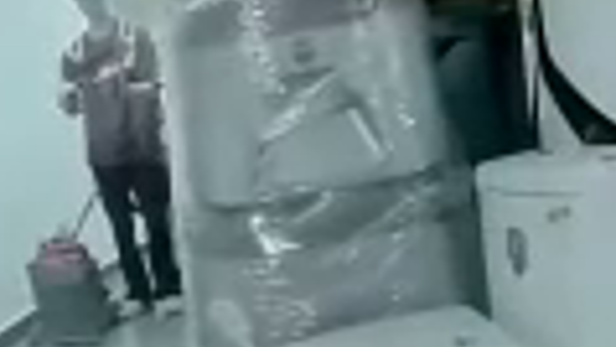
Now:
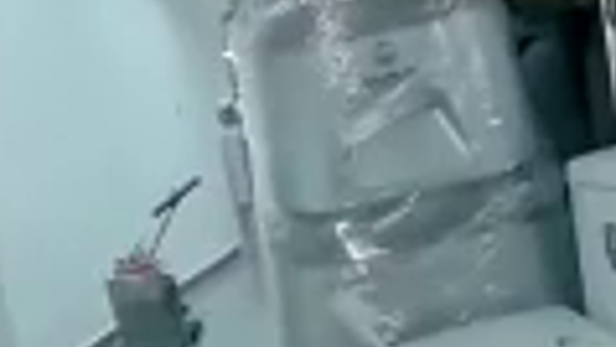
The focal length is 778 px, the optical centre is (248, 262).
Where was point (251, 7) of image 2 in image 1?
[174, 0]
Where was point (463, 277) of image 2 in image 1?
[371, 274]
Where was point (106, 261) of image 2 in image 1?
[28, 244]
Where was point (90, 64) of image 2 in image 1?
[19, 43]
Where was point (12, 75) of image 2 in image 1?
out of view
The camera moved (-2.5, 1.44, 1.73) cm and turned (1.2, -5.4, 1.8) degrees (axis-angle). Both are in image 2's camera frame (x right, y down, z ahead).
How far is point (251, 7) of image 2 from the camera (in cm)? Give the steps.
In image 1: (174, 0)
Lens distortion: too large to triangulate
Depth by eye ~ 141.8 cm
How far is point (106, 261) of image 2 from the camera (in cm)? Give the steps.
In image 1: (28, 244)
Lens distortion: small
With the camera's turn undone = (28, 244) rotated by (-1.2, 5.4, -1.8) degrees = (105, 266)
Disparity in y = 266 - 261 = 5 px, too small to triangulate
Depth by eye ~ 379.3 cm
